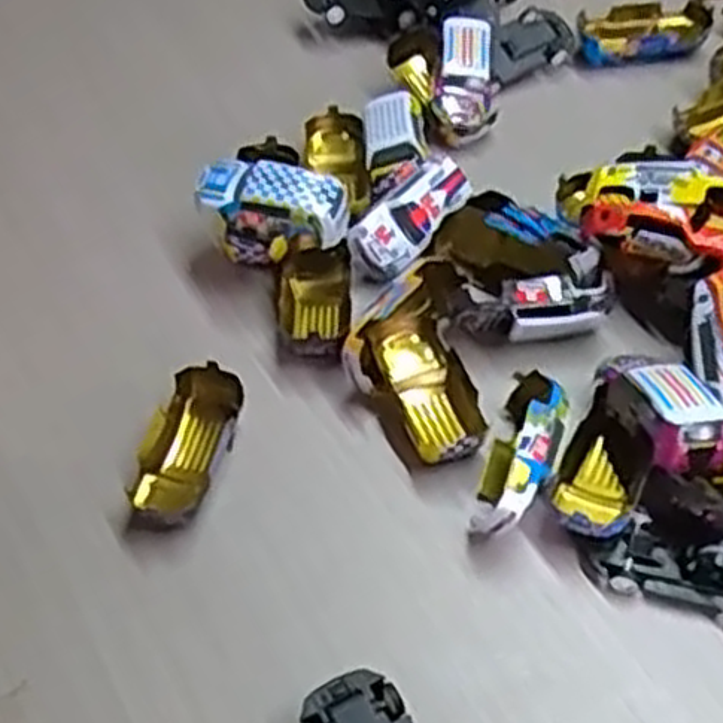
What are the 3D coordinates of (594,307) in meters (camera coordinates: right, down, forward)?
(0.089, -0.020, 0.408)

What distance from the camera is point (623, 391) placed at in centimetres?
38.8

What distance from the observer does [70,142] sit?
147.5cm

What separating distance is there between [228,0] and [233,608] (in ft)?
3.841

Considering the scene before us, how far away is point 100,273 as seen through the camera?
5.616ft

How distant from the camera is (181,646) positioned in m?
0.339

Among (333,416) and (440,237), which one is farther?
(440,237)

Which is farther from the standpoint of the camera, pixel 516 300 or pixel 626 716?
pixel 516 300

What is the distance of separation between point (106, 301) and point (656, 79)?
1.352 metres

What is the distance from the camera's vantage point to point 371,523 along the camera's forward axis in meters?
0.373

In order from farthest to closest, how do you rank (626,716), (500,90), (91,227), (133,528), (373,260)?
(91,227)
(500,90)
(373,260)
(133,528)
(626,716)

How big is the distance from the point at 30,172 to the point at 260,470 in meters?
1.214

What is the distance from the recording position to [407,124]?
483 millimetres

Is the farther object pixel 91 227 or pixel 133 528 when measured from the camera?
pixel 91 227

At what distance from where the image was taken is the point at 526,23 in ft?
1.764

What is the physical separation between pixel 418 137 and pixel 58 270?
4.075ft

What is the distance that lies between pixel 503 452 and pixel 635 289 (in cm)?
9.2

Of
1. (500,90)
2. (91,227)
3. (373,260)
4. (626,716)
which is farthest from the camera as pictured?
(91,227)

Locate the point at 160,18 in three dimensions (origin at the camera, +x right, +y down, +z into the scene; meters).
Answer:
(-0.266, -0.450, 1.393)

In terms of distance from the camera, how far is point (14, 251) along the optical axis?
1.550 meters

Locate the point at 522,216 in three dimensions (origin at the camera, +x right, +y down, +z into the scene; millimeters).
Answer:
(65, -58, 432)

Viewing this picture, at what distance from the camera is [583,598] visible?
0.353 metres

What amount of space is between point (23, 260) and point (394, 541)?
1328 millimetres
